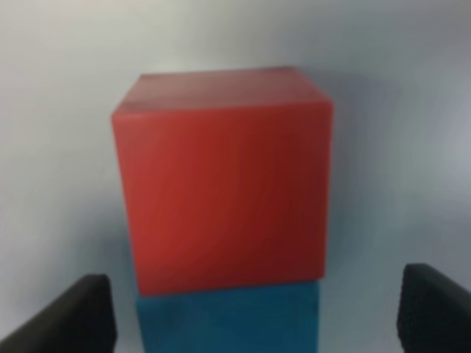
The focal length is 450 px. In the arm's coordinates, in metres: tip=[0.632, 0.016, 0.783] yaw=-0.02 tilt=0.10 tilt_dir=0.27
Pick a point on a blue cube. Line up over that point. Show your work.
Blue cube: at (229, 320)
Spot straight below the gripper: (246, 288)
Offset right in the image ≈ -0.007 m
Offset up in the image ≈ 0.006 m, ignoring height (the point only appears below the landing spot because of the viewpoint)
Image right, in the arm's axes = (cos(yaw), sin(yaw)) = (cos(-0.02), sin(-0.02)) = (1.000, -0.020)
Image up, in the arm's axes = (-sin(yaw), cos(yaw)) = (0.020, 1.000)
Move = offset right * image right + offset up * image up = -0.007 * (1.000, -0.020) + 0.006 * (0.020, 1.000) = (-0.007, 0.006) m
Goal = tip + move = (0.632, 0.016) + (-0.007, 0.006) = (0.625, 0.022) m
Length of the move = sqrt((-0.007)^2 + 0.006^2) = 0.009 m
Lined up already (within 0.02 m)? 0.009 < 0.02, so yes
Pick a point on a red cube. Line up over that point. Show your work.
Red cube: at (221, 177)
Spot straight below the gripper: (246, 288)
Offset right in the image ≈ -0.009 m
Offset up in the image ≈ 0.040 m
Image right, in the arm's axes = (cos(yaw), sin(yaw)) = (cos(-0.02), sin(-0.02)) = (1.000, -0.020)
Image up, in the arm's axes = (-sin(yaw), cos(yaw)) = (0.020, 1.000)
Move = offset right * image right + offset up * image up = -0.009 * (1.000, -0.020) + 0.040 * (0.020, 1.000) = (-0.008, 0.040) m
Goal = tip + move = (0.632, 0.016) + (-0.008, 0.040) = (0.624, 0.056) m
Length of the move = sqrt((-0.008)^2 + 0.040^2) = 0.041 m
Lined up already (within 0.02 m)? 0.041 >= 0.02, so no
